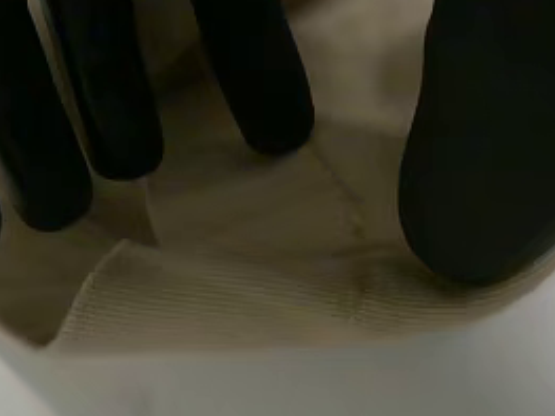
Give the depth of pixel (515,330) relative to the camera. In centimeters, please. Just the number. 12.3
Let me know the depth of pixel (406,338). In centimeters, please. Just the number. 12.6
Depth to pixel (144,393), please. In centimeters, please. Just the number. 13.3
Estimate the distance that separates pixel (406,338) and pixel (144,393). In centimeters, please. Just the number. 4.3
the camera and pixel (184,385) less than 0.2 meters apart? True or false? true
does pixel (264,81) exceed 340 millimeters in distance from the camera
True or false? false
